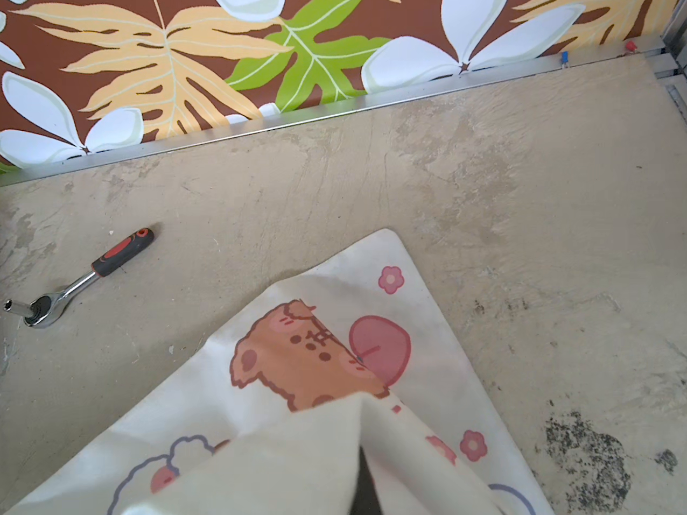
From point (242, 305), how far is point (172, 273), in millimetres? 90 millimetres
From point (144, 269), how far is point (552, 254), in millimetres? 391 millimetres
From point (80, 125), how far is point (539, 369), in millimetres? 570 millimetres
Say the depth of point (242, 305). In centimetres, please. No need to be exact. 34 centimetres
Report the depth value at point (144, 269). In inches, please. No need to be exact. 15 inches
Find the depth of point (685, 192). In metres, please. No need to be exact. 0.31 metres
